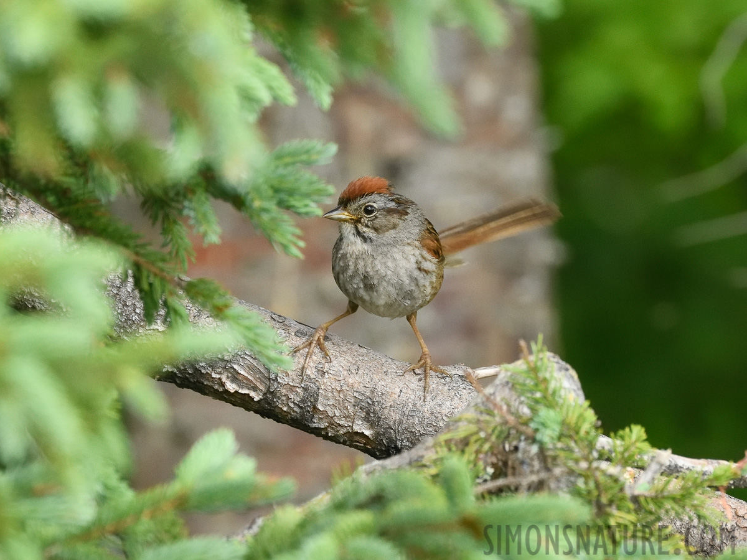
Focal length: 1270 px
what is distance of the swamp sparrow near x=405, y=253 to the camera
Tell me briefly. 51.0 centimetres from the camera.
